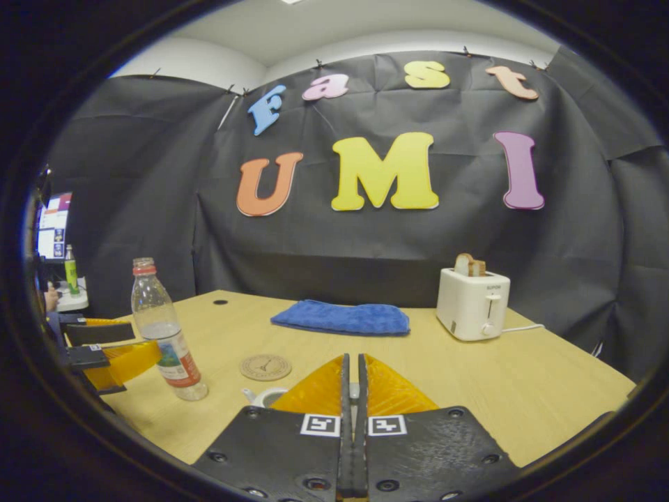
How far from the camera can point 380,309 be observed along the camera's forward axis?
62.5 cm

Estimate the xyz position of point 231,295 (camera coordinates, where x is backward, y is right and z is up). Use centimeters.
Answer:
(-93.5, -46.1, -21.1)

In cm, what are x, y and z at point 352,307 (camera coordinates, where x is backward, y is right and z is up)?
(-66.3, 5.3, -19.0)

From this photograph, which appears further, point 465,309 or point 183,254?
point 183,254

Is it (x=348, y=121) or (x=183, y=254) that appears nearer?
(x=348, y=121)

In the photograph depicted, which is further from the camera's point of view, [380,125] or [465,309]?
[380,125]

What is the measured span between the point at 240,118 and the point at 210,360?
1324 mm

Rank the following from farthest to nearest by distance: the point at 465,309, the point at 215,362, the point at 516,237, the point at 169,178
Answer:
1. the point at 169,178
2. the point at 516,237
3. the point at 465,309
4. the point at 215,362

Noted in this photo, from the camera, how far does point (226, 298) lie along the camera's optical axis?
881 millimetres

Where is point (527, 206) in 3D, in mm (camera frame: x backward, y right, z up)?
(-499, 571, 172)

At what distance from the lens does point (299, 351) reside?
1.406 feet

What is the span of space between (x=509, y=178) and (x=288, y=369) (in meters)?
0.804

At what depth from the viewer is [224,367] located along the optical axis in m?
0.332

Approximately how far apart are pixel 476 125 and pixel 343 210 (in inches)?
23.59

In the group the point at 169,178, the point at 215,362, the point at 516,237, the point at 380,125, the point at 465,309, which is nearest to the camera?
the point at 215,362

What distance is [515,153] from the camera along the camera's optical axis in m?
0.496

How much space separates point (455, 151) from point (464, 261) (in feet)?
1.354

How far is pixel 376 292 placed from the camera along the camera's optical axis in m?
0.745

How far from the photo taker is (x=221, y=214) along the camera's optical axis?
97.4 centimetres

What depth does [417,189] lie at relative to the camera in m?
0.669

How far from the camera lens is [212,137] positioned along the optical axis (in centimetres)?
102.4

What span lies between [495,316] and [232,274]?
1.039 m

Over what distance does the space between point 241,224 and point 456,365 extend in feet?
3.130
